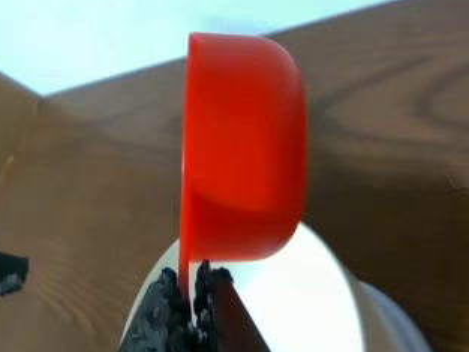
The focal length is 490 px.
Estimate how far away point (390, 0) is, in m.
0.41
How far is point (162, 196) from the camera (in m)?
0.53
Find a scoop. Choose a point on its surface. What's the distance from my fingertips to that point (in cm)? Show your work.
Where the fingertips would meet: pixel (175, 321), depth ≈ 9.5 cm
Scoop: pixel (246, 123), depth ≈ 9.8 cm
Ahead = object depth − fingertip depth = 9.8 − 9.5 = 0.3 cm
Right of the fingertips ≈ 1.4 cm
Down from the fingertips ≈ -3.9 cm
Straight-line distance = √(ahead² + right² + down²) = √(0.3² + 1.4² + (-3.9)²) = 4.2 cm
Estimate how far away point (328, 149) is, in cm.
39.2
